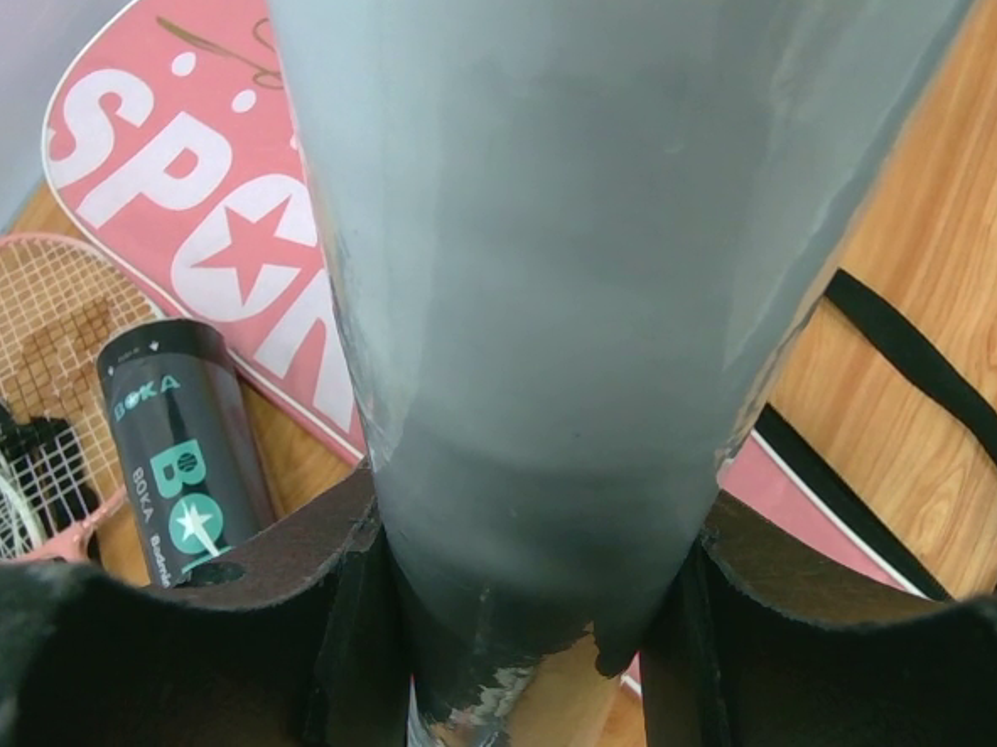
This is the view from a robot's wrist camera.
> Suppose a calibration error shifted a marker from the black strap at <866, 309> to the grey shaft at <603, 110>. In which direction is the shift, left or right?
left
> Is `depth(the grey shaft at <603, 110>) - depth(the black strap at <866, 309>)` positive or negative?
negative
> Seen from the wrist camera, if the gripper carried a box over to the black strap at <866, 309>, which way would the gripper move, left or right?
right
